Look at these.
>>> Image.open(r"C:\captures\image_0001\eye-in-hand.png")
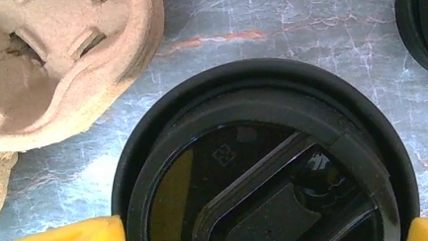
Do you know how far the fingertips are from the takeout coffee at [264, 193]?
roughly 1.1 cm
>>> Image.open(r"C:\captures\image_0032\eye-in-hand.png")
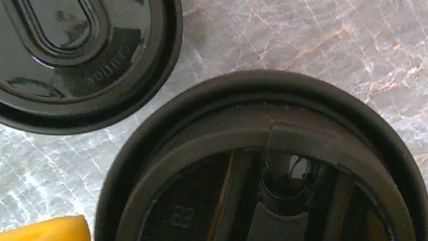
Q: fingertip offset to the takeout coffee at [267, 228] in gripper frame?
left: 0.0 cm, then up: 0.6 cm, then back: 0.3 cm
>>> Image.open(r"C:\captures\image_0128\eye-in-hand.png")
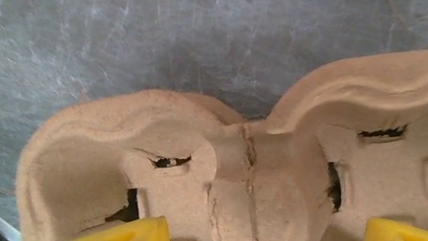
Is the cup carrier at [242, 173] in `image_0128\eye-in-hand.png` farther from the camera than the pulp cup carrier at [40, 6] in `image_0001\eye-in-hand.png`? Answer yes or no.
no
